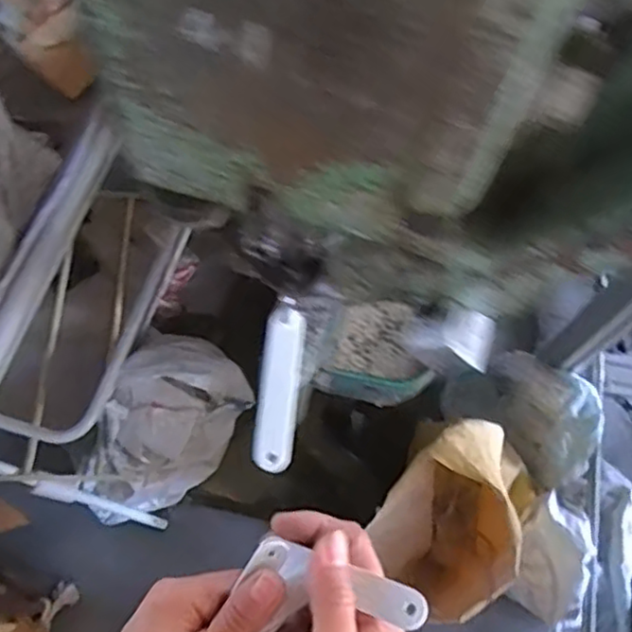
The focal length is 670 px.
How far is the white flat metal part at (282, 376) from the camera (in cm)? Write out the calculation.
Edge pixels: (287, 299), (269, 472)
Actual size: about 9.6 cm
Size in the image = sqrt((287 - 269)^2 + (472 - 299)^2) = 174 px
Distance from the camera = focal length * actual size / size in the image = 670 * 9.6 / 174 = 37.0 cm
